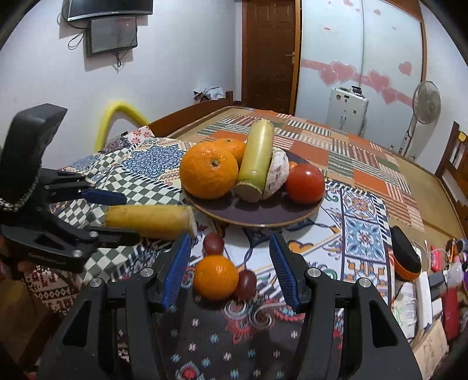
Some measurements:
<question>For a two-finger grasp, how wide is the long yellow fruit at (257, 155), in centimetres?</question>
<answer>3.3</answer>
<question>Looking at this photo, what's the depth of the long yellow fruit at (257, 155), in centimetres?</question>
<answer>21.3</answer>
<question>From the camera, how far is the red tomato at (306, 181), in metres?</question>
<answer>0.190</answer>
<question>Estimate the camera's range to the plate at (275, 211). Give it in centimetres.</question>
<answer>20.6</answer>
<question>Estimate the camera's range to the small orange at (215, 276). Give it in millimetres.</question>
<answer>122</answer>
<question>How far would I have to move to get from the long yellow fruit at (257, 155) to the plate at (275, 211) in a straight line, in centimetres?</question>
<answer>7.1</answer>
